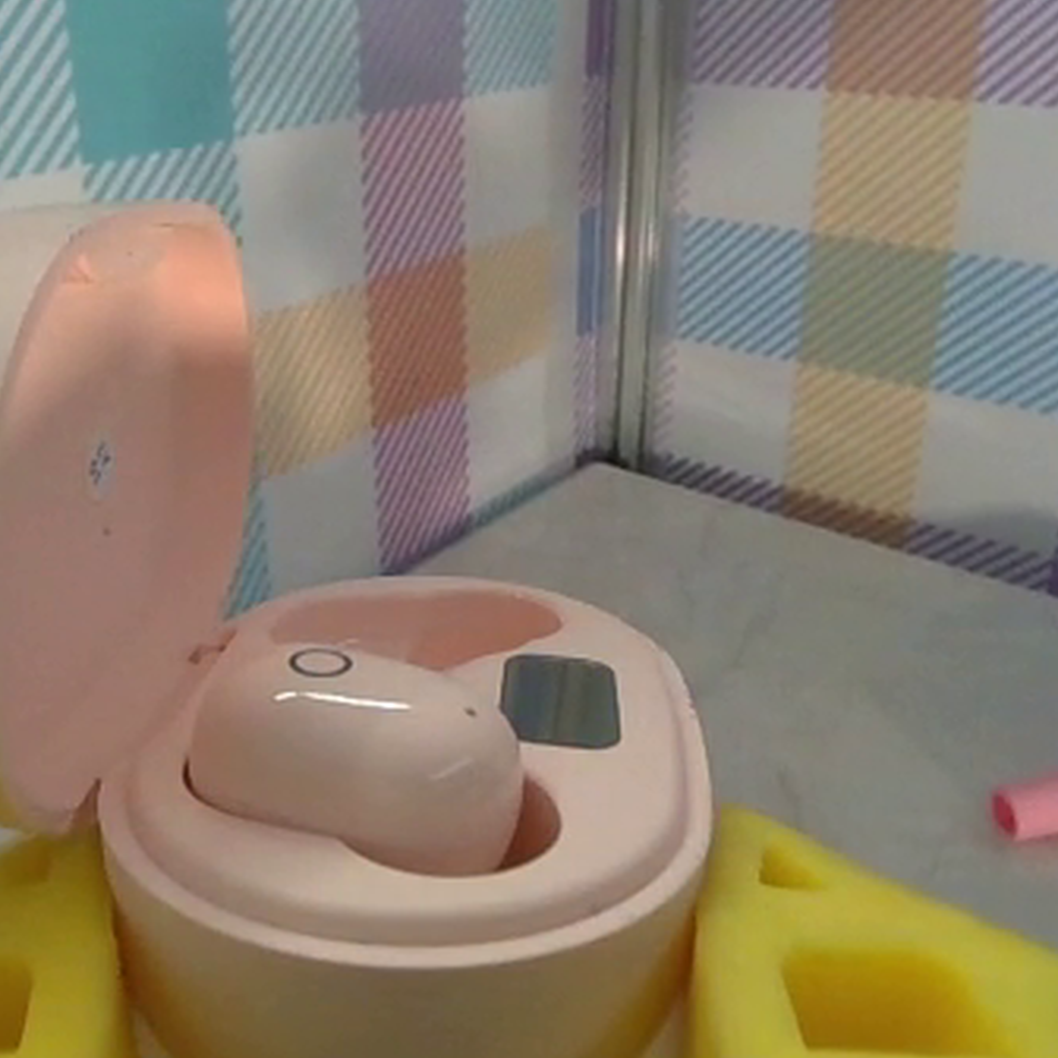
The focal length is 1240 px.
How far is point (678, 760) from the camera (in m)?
0.082
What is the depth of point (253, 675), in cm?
7.8
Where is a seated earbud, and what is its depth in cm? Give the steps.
Pixel: (360, 747)
Edges: (199, 699), (522, 804)
Size in pixels = √((522 - 199)² + (804 - 699)²) = 340 px
Actual size ≈ 2.1 cm
Depth = focal length · actual size / size in pixels = 1240 · 2.1 / 340 = 7.7 cm
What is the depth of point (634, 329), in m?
0.867
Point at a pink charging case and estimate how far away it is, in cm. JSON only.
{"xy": [51, 455], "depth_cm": 8.1}
